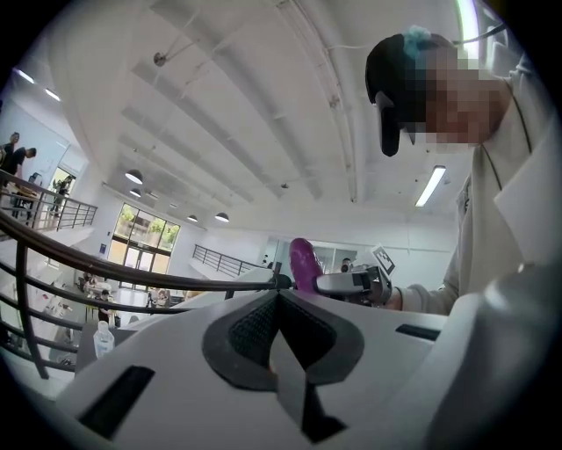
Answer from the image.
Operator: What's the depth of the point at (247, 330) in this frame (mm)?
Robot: Approximately 67 mm
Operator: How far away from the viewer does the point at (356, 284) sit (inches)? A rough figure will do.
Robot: Approximately 7 in
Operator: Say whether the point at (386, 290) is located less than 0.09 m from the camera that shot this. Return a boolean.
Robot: False
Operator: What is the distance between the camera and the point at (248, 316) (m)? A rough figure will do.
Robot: Approximately 0.07 m
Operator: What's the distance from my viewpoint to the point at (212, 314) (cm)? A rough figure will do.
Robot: Approximately 6 cm
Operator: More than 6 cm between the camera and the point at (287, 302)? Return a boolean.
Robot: True
